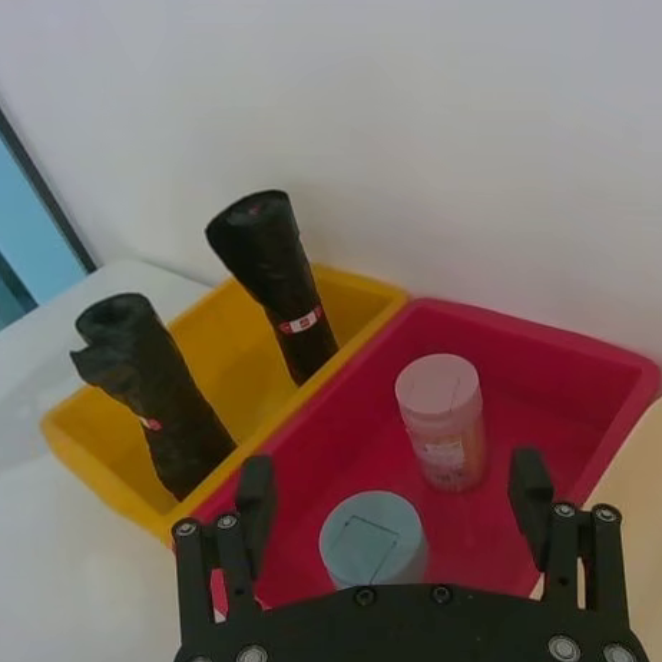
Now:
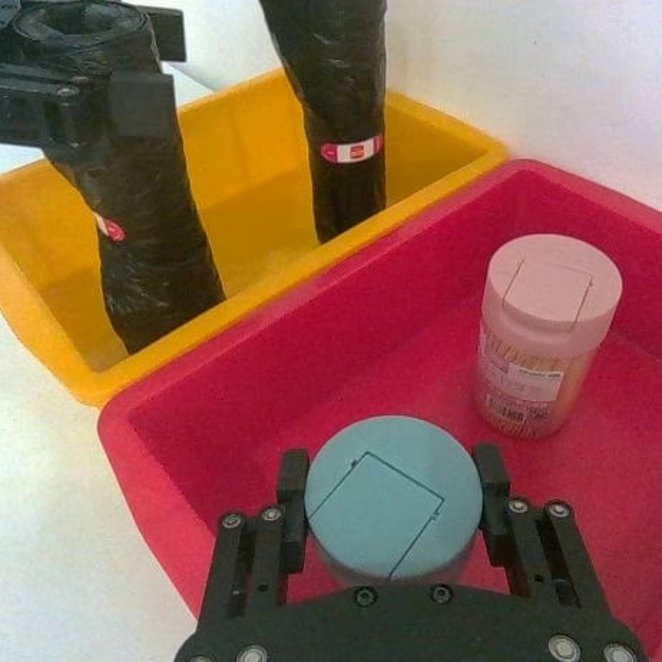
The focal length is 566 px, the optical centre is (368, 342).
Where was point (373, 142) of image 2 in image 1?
[314, 313]
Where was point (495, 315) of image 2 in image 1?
[407, 417]
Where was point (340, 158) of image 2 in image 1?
[294, 329]
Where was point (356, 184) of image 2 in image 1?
[310, 342]
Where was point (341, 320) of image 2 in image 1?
[315, 442]
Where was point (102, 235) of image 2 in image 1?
[146, 429]
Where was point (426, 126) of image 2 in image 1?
[350, 289]
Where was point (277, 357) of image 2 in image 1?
[277, 477]
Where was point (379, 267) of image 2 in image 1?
[332, 401]
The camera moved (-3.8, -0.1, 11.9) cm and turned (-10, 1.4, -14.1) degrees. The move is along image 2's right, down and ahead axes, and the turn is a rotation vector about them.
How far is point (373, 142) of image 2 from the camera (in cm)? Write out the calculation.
Match in image 1: (314, 313)
Lens distortion: small
Without the rotation = (314, 313) rotated by (10, -1.4, 14.1) degrees = (320, 198)
Shift in y = 198 - 142 = 56 px
Pixels from centre = 198 - 342 = -144 px
Depth = (focal length × move down - pixels from centre × move ahead) / shift = (566 × (-0.1) - (-144) × 11.9) / 56 = (-56.6 - (-1713.6)) / 56 = 1657 / 56 = 29.6 cm
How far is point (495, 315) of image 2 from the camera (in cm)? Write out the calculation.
Match in image 1: (407, 417)
Lens distortion: small
Without the rotation = (407, 417) rotated by (10, -1.4, 14.1) degrees = (386, 324)
Shift in x = 386 - 495 = -109 px
Pixels from centre = 386 - 368 = 18 px
Depth = (focal length × move right - pixels from centre × move ahead) / shift = (566 × (-3.8) - 18 × 11.9) / (-109) = (-2150.8 - 214.2) / (-109) = -2365 / (-109) = 21.7 cm
